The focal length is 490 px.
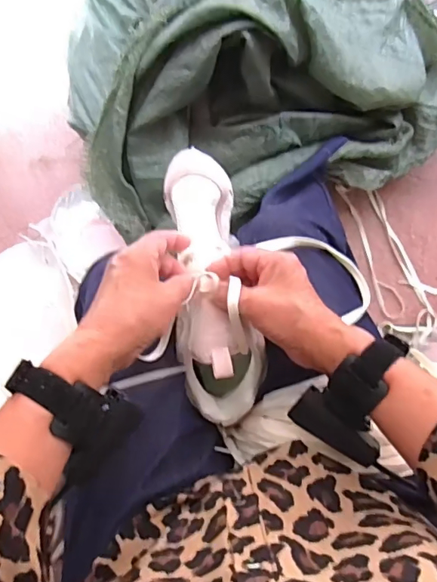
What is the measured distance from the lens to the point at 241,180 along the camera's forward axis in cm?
70.4

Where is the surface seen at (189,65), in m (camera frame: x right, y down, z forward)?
(-0.039, -0.305, 0.655)

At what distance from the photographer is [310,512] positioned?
0.342m

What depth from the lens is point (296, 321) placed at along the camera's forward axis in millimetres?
358

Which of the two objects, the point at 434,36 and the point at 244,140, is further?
the point at 434,36

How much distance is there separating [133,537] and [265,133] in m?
0.594

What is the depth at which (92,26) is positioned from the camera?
0.809 metres

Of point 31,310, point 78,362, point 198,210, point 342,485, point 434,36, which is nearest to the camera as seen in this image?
point 78,362

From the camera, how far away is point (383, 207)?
0.908 metres

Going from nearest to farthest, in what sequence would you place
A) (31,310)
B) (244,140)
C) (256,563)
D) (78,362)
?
(256,563)
(78,362)
(31,310)
(244,140)

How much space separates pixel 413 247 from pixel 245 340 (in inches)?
23.55

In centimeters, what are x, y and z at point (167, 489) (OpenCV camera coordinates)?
(-4.2, 16.5, 40.6)

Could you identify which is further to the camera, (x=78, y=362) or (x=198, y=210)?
(x=198, y=210)

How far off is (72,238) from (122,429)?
53.6cm

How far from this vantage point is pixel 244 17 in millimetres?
608

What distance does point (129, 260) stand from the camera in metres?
0.353

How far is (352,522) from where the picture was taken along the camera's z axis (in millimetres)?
333

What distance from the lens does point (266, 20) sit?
0.613 m

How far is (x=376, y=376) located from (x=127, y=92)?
554mm

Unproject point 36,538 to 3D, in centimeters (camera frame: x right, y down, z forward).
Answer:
(-10.5, 14.3, 28.1)

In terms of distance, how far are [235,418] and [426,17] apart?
0.813 m

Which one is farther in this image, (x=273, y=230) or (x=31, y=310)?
(x=31, y=310)

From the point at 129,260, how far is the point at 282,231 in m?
0.182
